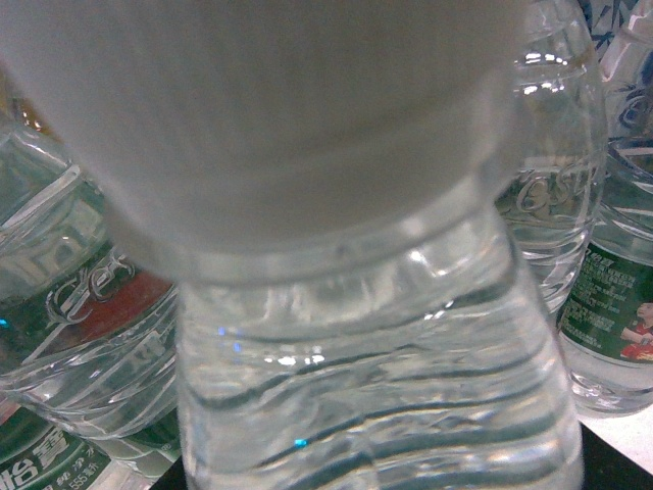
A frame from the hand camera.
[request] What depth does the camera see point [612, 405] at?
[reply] Approximately 196 mm.
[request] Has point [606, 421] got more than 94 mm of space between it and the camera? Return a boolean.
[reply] True
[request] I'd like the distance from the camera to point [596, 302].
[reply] Point [596, 302] sits about 150 mm away.
